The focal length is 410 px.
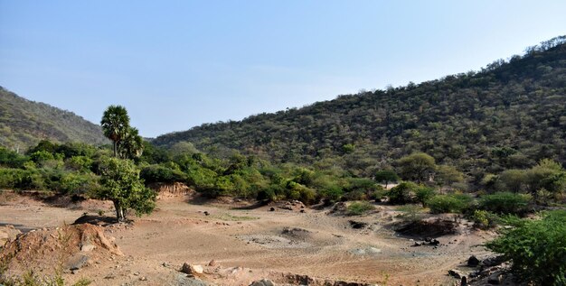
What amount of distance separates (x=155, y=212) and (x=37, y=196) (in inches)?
469

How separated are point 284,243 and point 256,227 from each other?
387 cm

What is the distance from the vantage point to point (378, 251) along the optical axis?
1794 centimetres

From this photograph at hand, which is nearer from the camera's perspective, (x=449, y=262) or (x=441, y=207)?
(x=449, y=262)

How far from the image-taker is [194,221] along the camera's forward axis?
23.5 m

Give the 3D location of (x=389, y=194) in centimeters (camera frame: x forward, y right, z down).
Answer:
(3247, 844, 409)

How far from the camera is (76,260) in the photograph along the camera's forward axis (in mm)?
10656

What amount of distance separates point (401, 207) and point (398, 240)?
848 cm

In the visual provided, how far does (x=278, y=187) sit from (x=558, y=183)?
66.7 feet

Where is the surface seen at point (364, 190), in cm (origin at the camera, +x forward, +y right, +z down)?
(3503, 701, 411)

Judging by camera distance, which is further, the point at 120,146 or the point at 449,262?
the point at 120,146

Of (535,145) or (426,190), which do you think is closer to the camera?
(426,190)

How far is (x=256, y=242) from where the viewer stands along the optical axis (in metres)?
19.5

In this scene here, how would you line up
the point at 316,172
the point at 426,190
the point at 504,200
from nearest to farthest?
the point at 504,200
the point at 426,190
the point at 316,172

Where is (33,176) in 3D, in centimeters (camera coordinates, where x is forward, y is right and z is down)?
(3303, -2021, 270)

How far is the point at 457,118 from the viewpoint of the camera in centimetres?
6619

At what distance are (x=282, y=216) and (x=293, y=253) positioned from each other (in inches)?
469

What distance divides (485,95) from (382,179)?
41.0 metres

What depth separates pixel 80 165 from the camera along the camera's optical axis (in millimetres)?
42969

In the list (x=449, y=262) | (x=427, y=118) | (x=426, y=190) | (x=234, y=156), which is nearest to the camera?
(x=449, y=262)

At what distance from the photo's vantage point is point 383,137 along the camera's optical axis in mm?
68500

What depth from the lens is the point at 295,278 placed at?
1218cm

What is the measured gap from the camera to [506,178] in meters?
33.5
